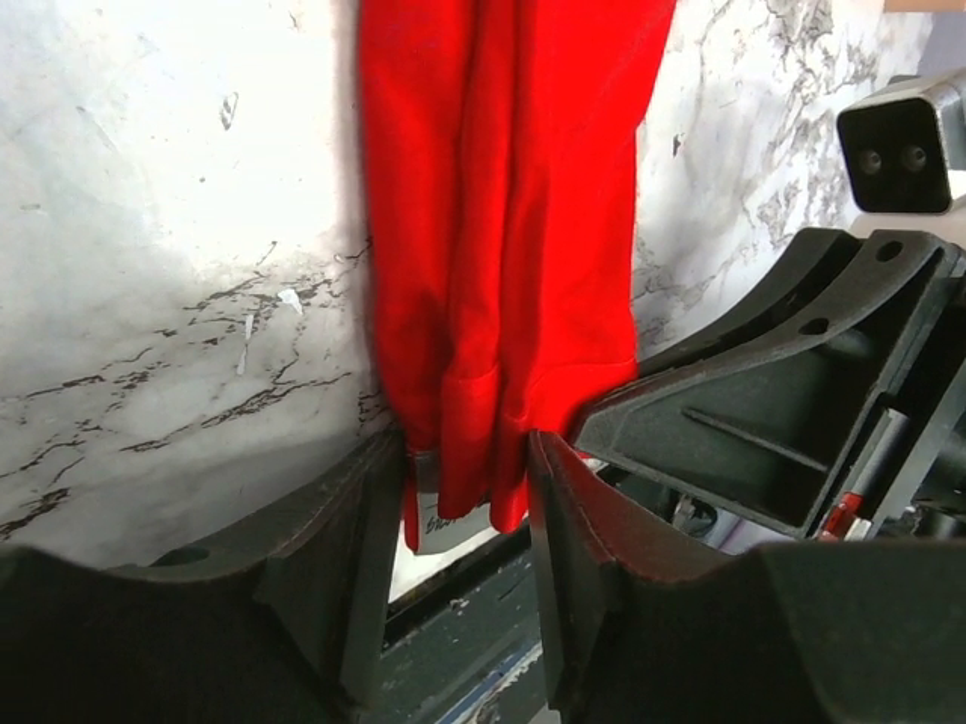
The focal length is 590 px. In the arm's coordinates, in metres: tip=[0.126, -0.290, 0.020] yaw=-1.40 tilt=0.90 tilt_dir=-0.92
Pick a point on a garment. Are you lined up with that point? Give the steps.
Garment: pixel (504, 106)
Where the gripper would land if lowered straight down: (461, 444)
Offset right in the picture ≈ 0.006 m
Offset up in the picture ≈ 0.079 m
Picture right, in the arm's axes = (cos(yaw), sin(yaw)) = (cos(-1.40), sin(-1.40)) = (0.170, -0.985)
Picture up, in the arm's axes = (-sin(yaw), cos(yaw)) = (0.985, 0.170)
Move = offset right × picture right + offset up × picture up = 0.006 × (0.170, -0.985) + 0.079 × (0.985, 0.170) = (0.079, 0.008) m
Target = tip + move = (0.126, -0.290) + (0.079, 0.008) = (0.205, -0.282) m
Distance to move = √(0.079² + 0.008²) = 0.079 m
Lined up (within 0.02 m)? 0.079 ≥ 0.02, so no
